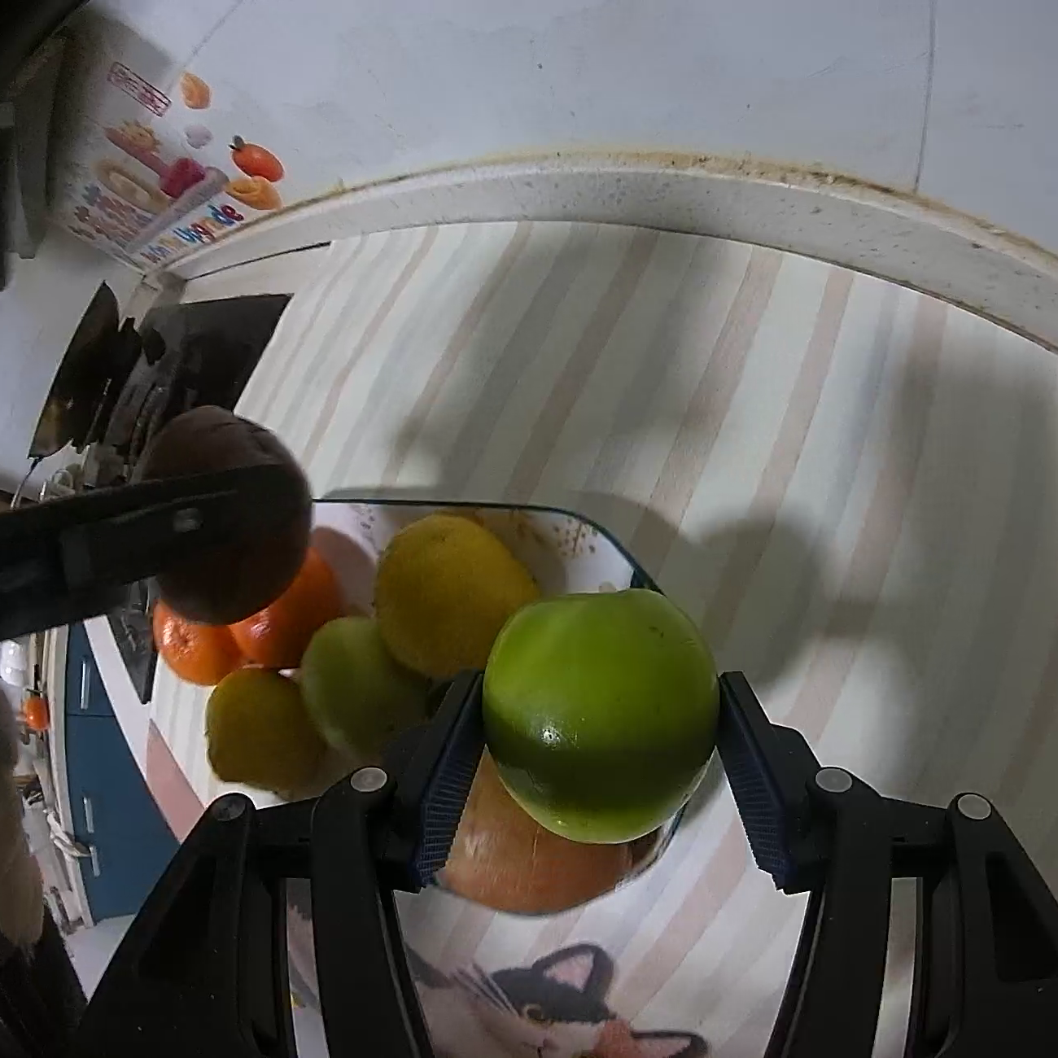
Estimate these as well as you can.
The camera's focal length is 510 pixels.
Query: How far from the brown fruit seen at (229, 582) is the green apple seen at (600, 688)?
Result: roughly 9.7 centimetres
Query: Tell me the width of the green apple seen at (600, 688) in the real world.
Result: roughly 4.7 centimetres
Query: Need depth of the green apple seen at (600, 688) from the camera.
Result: roughly 8.9 centimetres
